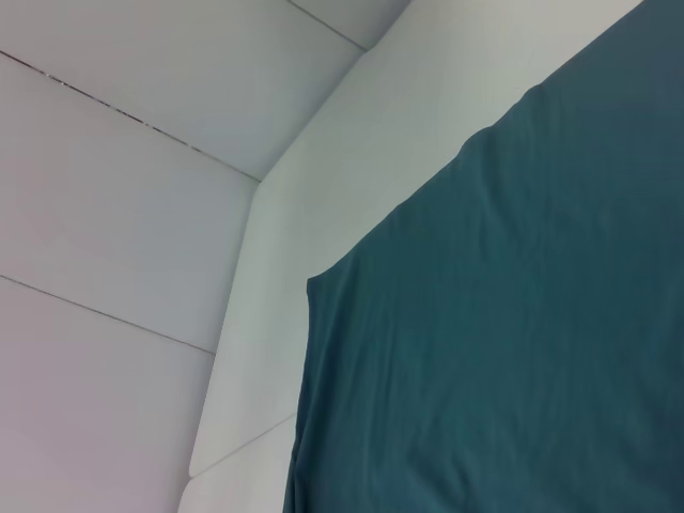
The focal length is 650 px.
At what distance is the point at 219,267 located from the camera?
121.1 cm

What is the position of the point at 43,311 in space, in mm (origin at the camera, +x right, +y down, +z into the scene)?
(-465, 80, 995)

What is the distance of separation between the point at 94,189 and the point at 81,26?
27.2 cm

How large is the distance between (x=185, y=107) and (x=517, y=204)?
2.789 ft

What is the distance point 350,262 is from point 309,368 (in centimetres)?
12.9

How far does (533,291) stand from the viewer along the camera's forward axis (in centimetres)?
45.3

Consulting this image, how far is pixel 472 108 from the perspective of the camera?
64.8 cm

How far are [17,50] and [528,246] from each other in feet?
3.422

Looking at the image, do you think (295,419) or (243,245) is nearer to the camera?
(295,419)

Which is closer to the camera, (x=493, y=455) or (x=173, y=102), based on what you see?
(x=493, y=455)

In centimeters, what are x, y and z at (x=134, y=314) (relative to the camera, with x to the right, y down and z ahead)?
(-35.5, 9.3, 107.7)

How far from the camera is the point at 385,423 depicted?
549 mm

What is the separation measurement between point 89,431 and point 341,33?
0.719 meters

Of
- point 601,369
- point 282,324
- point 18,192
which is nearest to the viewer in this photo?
point 601,369

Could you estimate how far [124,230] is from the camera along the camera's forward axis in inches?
44.48

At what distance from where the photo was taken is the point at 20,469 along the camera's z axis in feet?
2.927

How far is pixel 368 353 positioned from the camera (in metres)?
0.631

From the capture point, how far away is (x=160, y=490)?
3.253 feet

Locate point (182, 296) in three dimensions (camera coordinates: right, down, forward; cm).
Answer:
(-29.3, 6.6, 114.2)

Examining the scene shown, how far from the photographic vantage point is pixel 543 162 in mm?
503

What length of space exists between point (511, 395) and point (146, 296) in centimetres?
81.0

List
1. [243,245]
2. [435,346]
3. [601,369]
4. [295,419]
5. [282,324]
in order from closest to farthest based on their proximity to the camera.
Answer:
[601,369] < [435,346] < [295,419] < [282,324] < [243,245]
